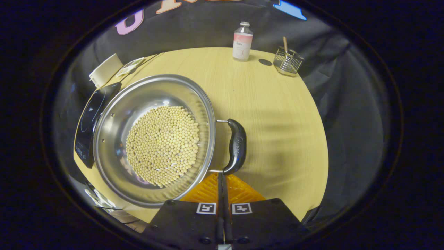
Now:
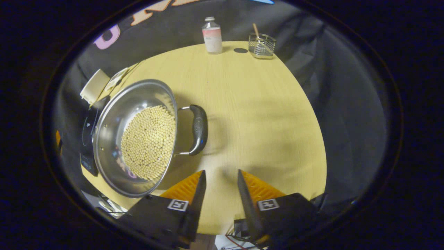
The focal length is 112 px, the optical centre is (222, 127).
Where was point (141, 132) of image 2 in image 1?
[153, 132]
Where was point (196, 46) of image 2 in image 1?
[221, 49]
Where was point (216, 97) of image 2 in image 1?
[242, 106]
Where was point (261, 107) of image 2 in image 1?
[281, 123]
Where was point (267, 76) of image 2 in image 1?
[288, 93]
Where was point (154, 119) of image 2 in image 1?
[172, 120]
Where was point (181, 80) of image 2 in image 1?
[206, 81]
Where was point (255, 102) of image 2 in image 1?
[277, 118]
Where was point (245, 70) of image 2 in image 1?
[269, 83]
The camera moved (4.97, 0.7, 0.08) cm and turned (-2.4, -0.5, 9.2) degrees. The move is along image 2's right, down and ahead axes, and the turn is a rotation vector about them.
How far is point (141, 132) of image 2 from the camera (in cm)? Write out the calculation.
In image 1: (153, 132)
Lens distortion: too large to triangulate
Depth by eye ≈ 22.0 cm
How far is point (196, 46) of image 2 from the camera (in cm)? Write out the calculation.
In image 1: (221, 49)
Lens distortion: too large to triangulate
Depth by eye ≈ 38.0 cm
